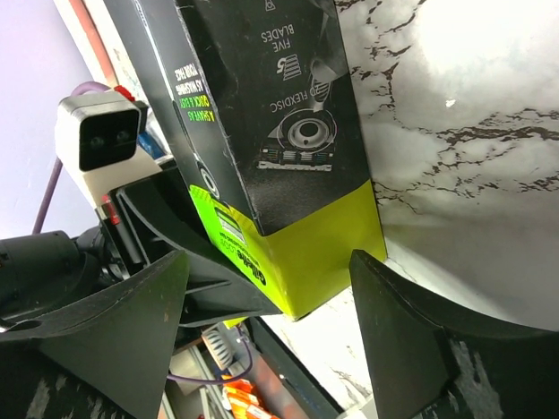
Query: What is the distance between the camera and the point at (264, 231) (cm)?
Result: The depth is 12.9 cm.
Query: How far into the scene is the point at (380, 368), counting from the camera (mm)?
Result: Close to 106 mm.
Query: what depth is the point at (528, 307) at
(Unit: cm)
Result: The point at (528, 307) sits about 11.0 cm away.
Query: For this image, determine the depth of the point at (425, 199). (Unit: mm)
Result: Roughly 127 mm.
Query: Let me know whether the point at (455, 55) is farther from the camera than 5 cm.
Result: Yes
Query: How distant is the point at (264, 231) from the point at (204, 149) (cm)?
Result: ~4.1 cm
